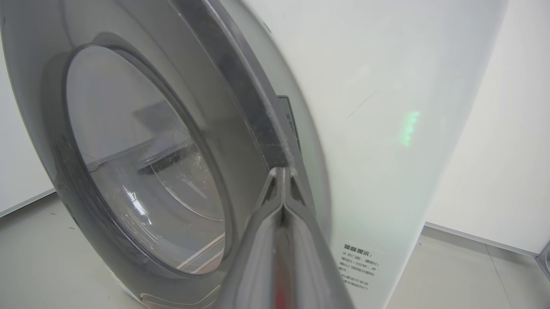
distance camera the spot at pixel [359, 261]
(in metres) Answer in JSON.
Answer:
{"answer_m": 0.149}
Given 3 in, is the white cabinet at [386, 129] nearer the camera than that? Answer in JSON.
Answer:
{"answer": false}
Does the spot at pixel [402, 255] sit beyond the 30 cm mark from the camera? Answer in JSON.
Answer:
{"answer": false}
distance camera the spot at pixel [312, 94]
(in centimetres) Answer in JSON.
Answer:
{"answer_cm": 12.2}
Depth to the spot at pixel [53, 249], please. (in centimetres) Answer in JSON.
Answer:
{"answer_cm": 64.4}
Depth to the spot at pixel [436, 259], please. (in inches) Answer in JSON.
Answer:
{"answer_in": 29.9}
